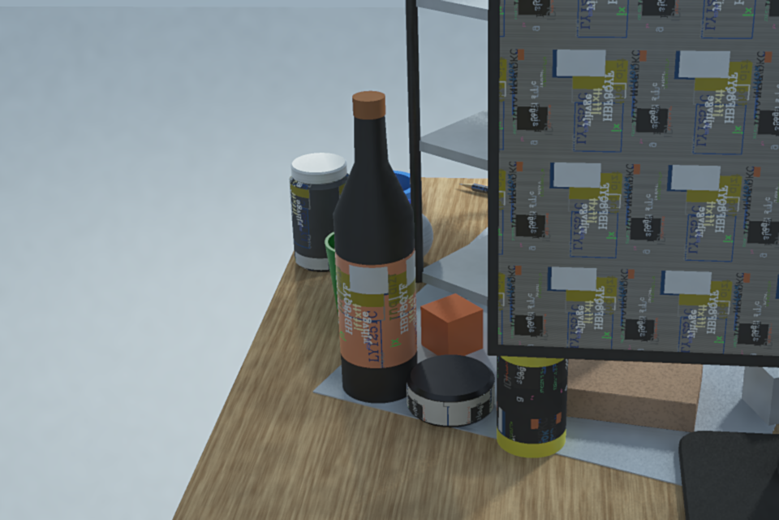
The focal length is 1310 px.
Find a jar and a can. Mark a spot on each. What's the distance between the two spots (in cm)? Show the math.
Jar: at (315, 205), depth ~ 149.9 cm
Can: at (450, 391), depth ~ 122.3 cm
Gap in the image plane ~ 23.4 cm
Depth gap = 149.9 - 122.3 = 27.6 cm
Distance = sqrt(gap in the image plane**2 + depth gap**2) = sqrt(23.4**2 + 27.6**2) = 36.2 cm
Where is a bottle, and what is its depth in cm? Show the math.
Location: (375, 265)
Edges: (368, 91), (380, 403)
Apparent span = sqrt((380 - 368)**2 + (403 - 91)**2) = 312 px
Physical span ~ 30.7 cm
Depth = focal length * physical span / apparent span = 1310 * 30.7 / 312 = 128.9 cm
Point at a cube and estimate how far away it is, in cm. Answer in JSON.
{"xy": [452, 326], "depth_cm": 132.6}
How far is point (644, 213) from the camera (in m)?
1.018
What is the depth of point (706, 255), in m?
1.026
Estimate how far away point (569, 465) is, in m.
1.172
